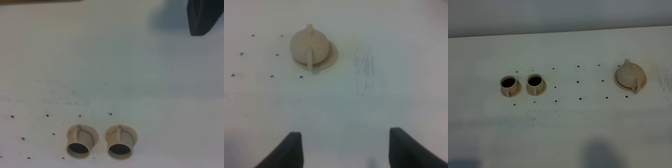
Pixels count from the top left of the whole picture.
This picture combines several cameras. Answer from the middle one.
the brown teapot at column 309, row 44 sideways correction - Left by 0.058 m
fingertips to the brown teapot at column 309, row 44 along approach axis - 0.350 m
